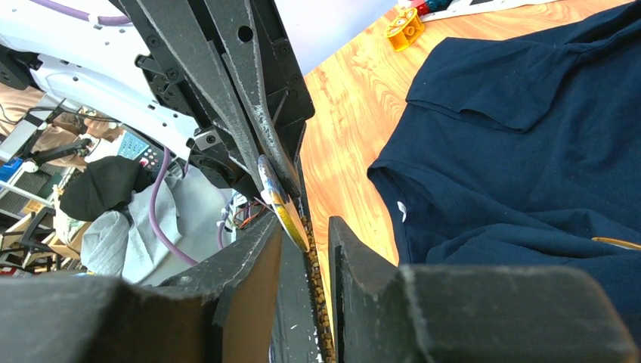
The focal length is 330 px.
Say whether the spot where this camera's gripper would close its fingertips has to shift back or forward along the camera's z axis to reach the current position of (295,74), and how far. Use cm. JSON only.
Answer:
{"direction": "forward", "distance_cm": 4.6}

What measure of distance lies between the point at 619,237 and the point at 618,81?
0.477 feet

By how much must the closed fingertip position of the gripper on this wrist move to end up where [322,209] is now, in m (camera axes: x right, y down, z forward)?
(0.013, 0.022, 0.291)

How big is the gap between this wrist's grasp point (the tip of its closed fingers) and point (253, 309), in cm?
6.4

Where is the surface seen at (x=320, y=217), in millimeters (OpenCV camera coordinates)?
(4, 50, 434)

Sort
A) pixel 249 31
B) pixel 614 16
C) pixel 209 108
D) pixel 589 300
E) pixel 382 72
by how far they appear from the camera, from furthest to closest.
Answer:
pixel 382 72
pixel 614 16
pixel 209 108
pixel 249 31
pixel 589 300

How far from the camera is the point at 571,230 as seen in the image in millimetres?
235

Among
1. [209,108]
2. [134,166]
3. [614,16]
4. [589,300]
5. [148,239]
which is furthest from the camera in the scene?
[134,166]

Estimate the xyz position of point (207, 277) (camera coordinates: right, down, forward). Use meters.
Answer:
(-0.025, 0.023, 0.075)

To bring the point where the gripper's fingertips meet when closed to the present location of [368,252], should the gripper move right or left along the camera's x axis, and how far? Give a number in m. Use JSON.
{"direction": "right", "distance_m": 0.021}

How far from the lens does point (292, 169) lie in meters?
0.150

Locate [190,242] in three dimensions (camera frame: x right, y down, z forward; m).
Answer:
(-0.236, 0.117, 0.602)

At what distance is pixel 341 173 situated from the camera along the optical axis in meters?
0.457

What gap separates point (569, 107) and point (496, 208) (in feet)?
0.403

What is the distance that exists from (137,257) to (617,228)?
686mm

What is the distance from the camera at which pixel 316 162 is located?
1.659 feet

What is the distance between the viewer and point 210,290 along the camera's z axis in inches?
2.46

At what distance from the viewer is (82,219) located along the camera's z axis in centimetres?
71.1

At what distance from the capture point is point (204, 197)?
661mm

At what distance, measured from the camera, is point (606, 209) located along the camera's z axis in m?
0.241

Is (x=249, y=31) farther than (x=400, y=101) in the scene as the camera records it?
No

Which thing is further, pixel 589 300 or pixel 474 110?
pixel 474 110

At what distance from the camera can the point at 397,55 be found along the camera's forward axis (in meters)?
0.529

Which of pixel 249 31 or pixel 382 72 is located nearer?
pixel 249 31

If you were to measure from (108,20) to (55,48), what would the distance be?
0.236ft

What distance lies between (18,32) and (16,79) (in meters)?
0.091

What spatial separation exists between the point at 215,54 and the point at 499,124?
296mm
